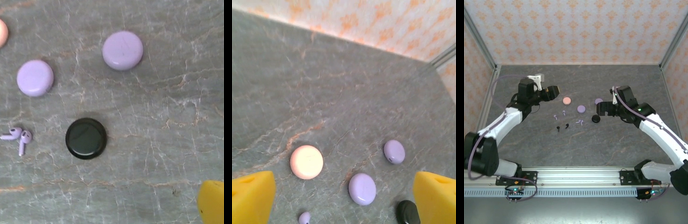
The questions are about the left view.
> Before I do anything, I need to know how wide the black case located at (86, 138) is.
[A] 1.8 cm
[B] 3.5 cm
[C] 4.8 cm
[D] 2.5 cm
[C] 4.8 cm
